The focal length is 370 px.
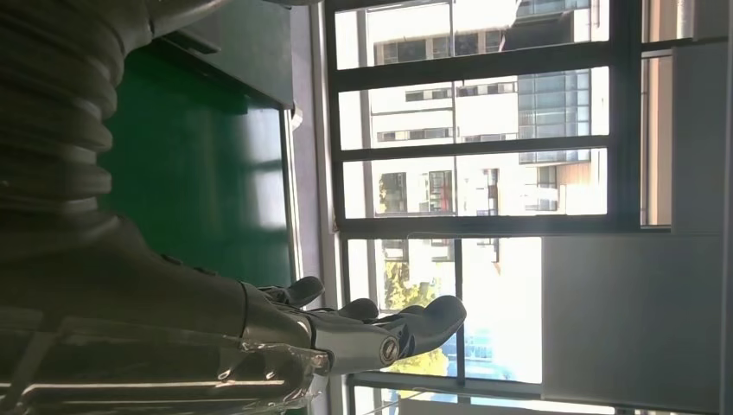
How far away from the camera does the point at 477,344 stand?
199.5cm

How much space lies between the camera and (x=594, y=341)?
167.5 cm

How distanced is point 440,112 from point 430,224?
62.9 centimetres

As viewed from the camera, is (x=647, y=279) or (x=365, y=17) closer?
(x=647, y=279)

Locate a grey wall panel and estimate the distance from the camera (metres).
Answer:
[632,320], 1.635 metres

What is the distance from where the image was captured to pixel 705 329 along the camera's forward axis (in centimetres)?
155.0

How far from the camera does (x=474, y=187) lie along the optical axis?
6.639ft

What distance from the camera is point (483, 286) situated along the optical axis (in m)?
2.002

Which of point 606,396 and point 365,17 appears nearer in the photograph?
point 606,396

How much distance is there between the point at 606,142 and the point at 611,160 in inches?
3.50

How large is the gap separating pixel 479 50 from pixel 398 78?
464 mm

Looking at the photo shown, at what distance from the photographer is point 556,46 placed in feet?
5.886

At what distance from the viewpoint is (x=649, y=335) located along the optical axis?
161.1 centimetres

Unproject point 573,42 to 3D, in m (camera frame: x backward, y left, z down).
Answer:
(-1.763, -0.995, -0.811)

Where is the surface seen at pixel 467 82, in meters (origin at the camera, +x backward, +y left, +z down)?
(-2.009, -0.551, -0.703)

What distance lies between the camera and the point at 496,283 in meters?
1.975

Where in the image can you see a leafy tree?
(397, 281)

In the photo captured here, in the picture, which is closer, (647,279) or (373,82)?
(647,279)

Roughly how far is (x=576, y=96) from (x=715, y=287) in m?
1.009
